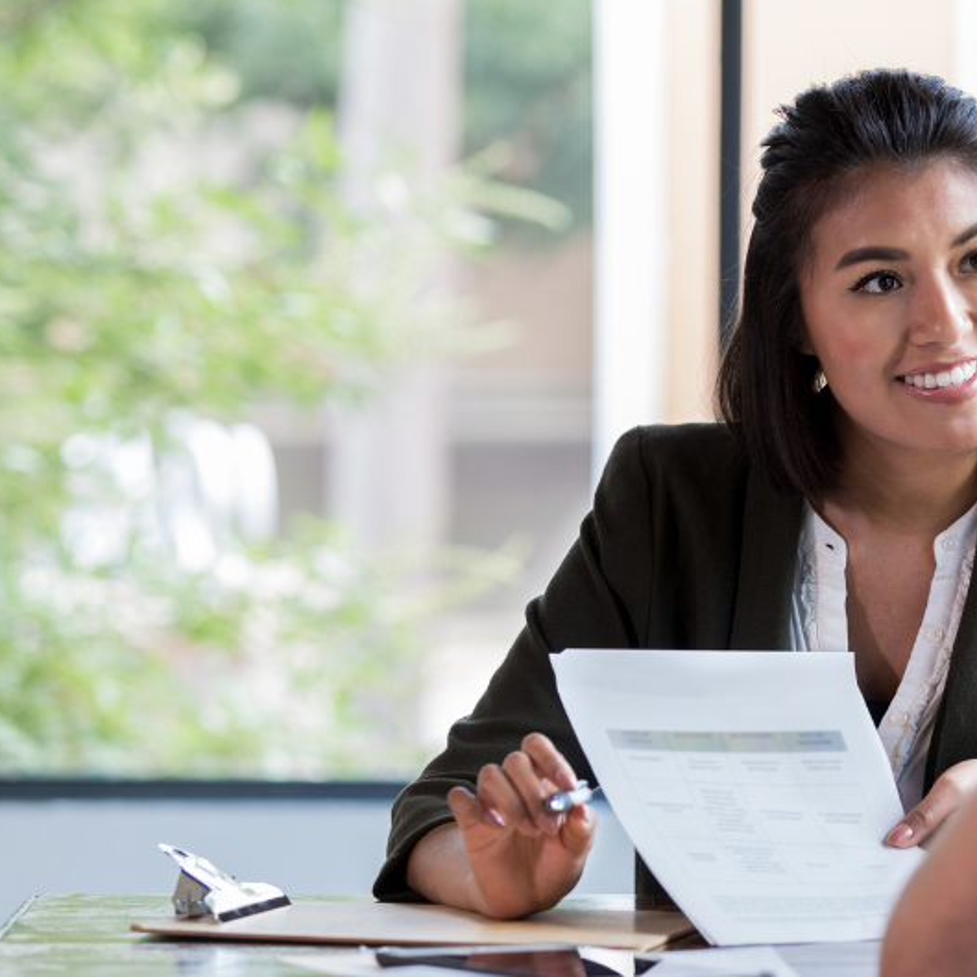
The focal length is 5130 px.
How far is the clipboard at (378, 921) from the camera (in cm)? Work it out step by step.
Opposite edges: (140, 921), (690, 932)
True size: about 37.0 cm
Apparent size = sqrt((690 - 140)^2 + (932 - 921)^2) = 550 px
Depth = focal length * true size / apparent size = 5130 * 37.0 / 550 = 345.1 cm
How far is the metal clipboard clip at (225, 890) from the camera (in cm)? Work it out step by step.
Opposite edges: (160, 849), (289, 900)
True size: about 9.4 cm
Apparent size = sqrt((289 - 160)^2 + (900 - 849)^2) = 139 px
Depth = focal length * true size / apparent size = 5130 * 9.4 / 139 = 346.9 cm
